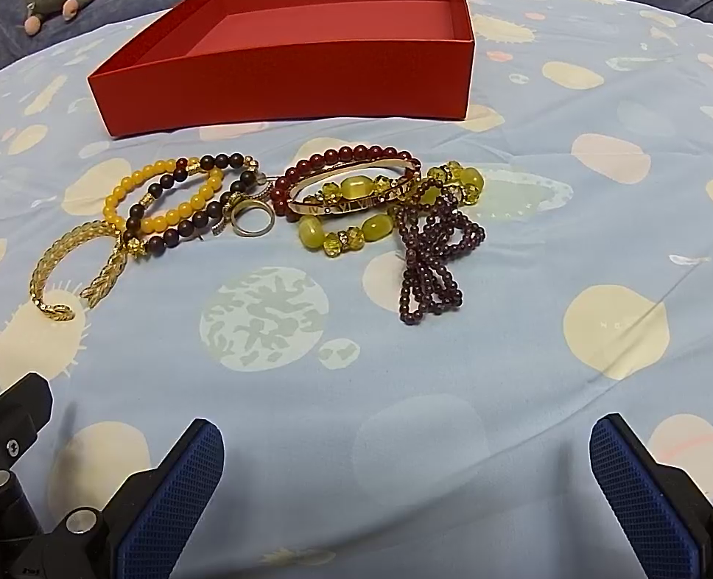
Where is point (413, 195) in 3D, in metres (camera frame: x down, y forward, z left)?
(-0.040, 0.191, -0.024)

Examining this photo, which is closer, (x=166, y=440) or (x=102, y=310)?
(x=166, y=440)

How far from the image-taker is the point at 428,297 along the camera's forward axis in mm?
166

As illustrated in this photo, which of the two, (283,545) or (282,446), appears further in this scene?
(282,446)

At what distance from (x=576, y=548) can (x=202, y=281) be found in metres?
0.173

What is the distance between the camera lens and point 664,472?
0.076m

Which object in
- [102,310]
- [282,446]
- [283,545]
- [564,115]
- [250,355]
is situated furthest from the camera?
[564,115]

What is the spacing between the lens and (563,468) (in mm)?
125

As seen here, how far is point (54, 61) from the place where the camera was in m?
0.453

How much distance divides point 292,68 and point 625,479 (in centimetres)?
24.0

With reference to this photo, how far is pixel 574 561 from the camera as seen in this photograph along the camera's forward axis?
0.350 feet

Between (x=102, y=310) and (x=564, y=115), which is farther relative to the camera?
(x=564, y=115)

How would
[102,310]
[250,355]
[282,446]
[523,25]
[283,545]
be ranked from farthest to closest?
[523,25] → [102,310] → [250,355] → [282,446] → [283,545]

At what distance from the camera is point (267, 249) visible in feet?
0.642

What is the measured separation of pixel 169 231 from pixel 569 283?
0.577 ft

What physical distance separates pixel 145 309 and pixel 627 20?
1.700ft

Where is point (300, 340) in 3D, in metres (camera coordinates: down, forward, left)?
(0.019, 0.166, 0.020)

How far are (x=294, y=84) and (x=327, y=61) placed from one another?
0.96 inches

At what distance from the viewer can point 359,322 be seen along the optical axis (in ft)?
0.552

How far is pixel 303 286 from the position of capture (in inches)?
7.12

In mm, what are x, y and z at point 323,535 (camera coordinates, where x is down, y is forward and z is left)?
(73, 122, 11)

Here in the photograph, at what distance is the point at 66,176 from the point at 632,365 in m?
0.336

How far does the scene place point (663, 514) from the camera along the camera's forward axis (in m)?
0.066
